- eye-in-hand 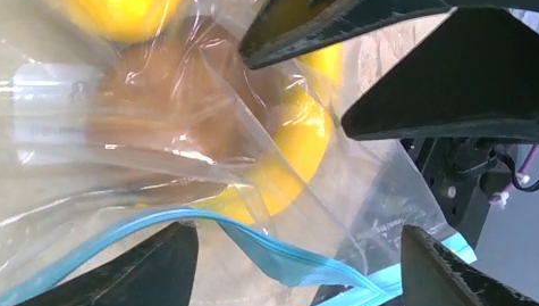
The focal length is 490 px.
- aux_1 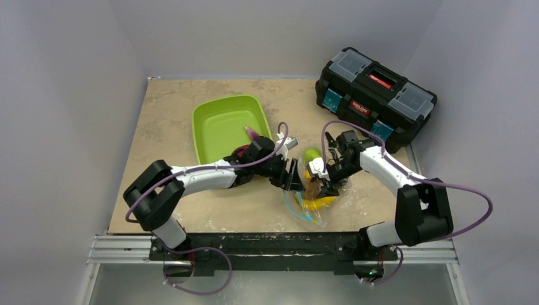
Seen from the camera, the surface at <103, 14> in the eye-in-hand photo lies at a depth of 17 cm.
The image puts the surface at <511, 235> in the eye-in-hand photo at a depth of 45 cm.
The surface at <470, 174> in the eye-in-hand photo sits 38 cm from the camera.
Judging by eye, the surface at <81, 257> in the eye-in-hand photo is 20 cm from the camera.
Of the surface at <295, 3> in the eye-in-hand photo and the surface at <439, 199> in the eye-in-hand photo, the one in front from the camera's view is the surface at <295, 3> in the eye-in-hand photo.
